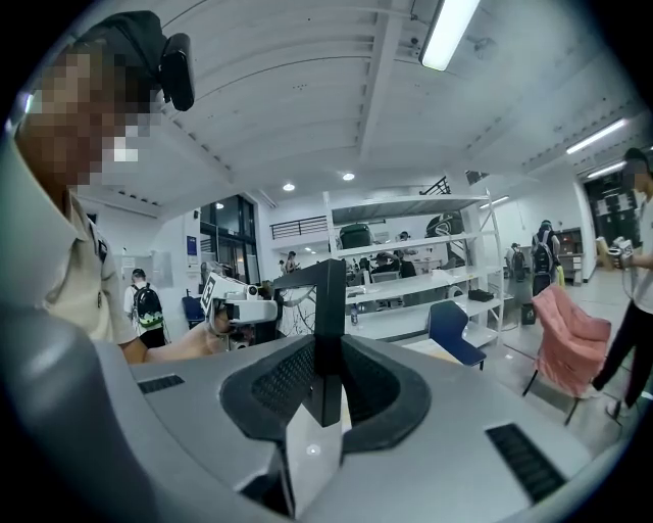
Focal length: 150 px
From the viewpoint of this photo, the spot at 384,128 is 1.53m away.
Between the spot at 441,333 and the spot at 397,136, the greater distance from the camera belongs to the spot at 397,136.
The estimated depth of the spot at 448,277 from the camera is 1.30m.
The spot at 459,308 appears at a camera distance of 1.21m.
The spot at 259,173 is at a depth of 2.08m.
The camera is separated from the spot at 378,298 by 1.31m.
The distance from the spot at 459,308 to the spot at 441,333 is 0.32m.
